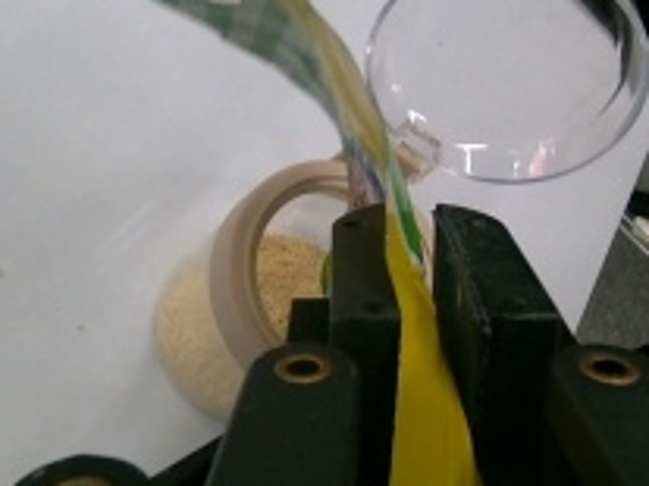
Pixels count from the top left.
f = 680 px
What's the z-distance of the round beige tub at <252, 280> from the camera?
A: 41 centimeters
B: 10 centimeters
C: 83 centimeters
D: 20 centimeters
D

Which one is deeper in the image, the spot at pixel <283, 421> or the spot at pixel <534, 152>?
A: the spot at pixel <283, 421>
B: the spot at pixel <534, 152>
B

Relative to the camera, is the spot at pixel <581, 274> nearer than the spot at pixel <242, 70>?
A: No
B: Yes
A

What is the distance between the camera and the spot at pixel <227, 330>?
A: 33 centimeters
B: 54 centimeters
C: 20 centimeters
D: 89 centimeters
C

